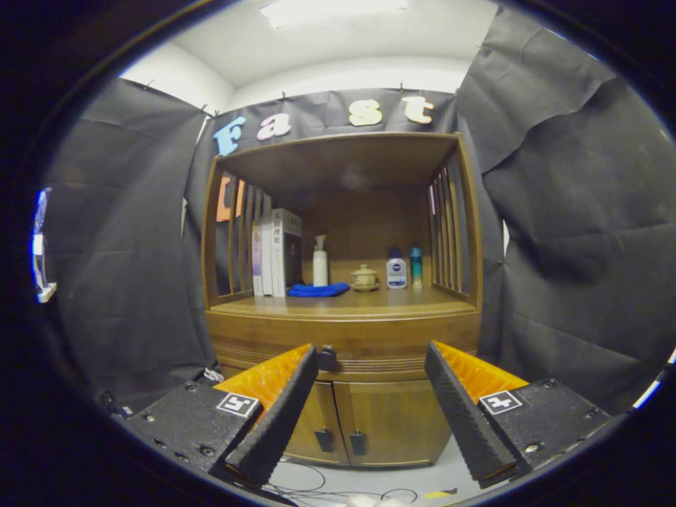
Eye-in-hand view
> I'd like to know which is nearer the camera: pixel <415, 122> or pixel <347, 300>. Reply in plain English.
Pixel <347, 300> is in front.
> In this picture, how far from the camera is pixel <381, 423> (cm)? A rough figure will do. Reply in plain English.
It's 34 cm away.
> Which one is farther, camera-wise: pixel <344, 91> or pixel <532, 217>? Reply in plain English.
I'd go with pixel <344, 91>.
> For this image, is the camera closer to pixel <289, 191> or not, when compared with pixel <259, 358>?
No
